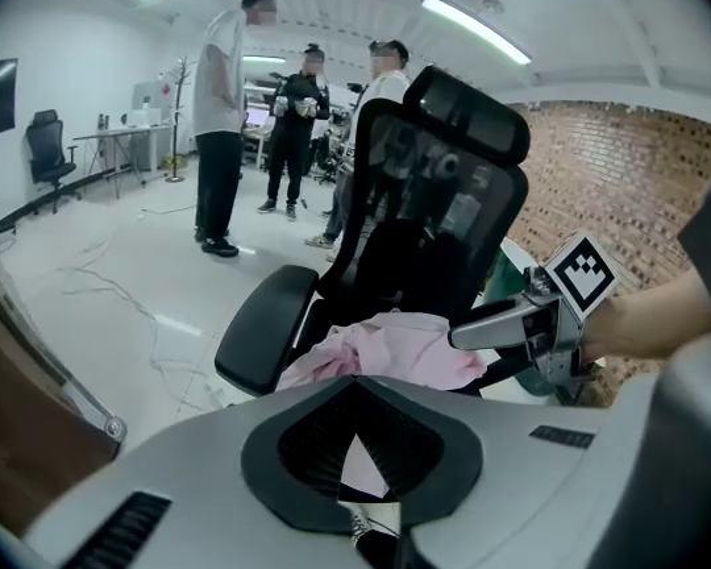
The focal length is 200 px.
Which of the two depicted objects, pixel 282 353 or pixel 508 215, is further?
pixel 508 215

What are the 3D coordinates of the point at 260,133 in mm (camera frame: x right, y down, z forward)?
(-2168, -3385, 3528)

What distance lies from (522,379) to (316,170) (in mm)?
4805

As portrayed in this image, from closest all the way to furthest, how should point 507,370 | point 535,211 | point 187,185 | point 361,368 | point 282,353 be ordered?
point 282,353
point 361,368
point 507,370
point 535,211
point 187,185

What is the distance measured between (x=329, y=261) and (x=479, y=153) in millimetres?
1369

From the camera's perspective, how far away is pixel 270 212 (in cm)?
205.7

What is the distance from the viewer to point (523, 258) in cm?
142.1

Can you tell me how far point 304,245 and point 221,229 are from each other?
71.1 centimetres

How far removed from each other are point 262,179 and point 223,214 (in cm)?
250.2

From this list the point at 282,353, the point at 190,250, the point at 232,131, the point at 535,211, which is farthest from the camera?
the point at 535,211

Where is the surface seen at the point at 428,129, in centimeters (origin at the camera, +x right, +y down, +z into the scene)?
(18.3, -38.3, 39.6)

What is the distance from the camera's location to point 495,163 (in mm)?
415

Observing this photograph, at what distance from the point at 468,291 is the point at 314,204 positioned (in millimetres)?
2627

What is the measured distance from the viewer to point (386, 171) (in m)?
0.43

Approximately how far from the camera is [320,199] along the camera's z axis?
118.91 inches

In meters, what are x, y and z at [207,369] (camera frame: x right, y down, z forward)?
(-0.618, 0.364, 0.690)

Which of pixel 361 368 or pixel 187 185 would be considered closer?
pixel 361 368

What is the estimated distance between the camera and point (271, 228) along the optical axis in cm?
179.2

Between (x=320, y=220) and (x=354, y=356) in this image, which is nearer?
(x=354, y=356)

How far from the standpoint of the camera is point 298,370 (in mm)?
322

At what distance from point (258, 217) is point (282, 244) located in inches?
22.39

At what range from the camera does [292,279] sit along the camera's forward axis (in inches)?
12.79

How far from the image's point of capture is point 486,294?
1.51 metres
